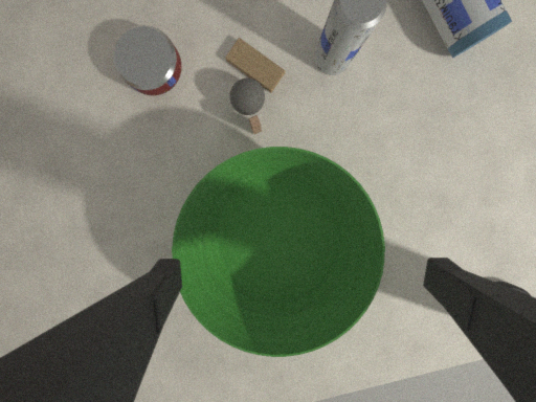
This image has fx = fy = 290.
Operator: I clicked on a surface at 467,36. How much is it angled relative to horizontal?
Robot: About 56 deg
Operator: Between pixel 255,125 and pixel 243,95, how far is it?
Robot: About 0.042 metres
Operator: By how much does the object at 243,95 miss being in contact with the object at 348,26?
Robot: About 0.087 metres
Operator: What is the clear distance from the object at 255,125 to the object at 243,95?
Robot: About 0.009 metres
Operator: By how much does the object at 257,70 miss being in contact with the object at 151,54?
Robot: About 0.064 metres
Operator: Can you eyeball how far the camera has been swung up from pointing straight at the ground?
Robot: About 4 deg
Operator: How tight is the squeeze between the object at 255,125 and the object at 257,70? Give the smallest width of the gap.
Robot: About 0.047 metres
